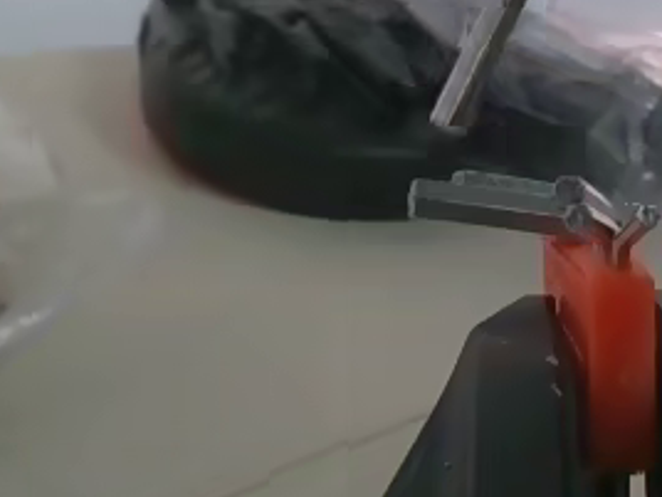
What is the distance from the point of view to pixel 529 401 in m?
0.072

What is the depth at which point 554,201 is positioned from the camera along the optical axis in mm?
98

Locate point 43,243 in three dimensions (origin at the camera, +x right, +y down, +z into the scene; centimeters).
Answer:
(-10.2, -0.2, 37.3)

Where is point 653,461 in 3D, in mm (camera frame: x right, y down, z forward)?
(27, 18, 79)

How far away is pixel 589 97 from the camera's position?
0.543 meters

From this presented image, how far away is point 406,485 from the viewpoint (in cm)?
7.1

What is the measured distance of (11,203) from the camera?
1.170ft

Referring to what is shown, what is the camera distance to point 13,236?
1.186 feet

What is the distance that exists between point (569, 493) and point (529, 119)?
1.711 feet

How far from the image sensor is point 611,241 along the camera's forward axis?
87 mm

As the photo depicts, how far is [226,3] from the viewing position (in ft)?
1.789

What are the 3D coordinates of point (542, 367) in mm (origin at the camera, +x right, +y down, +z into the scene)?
(17, 10, 76)

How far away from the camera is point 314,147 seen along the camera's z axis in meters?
0.495
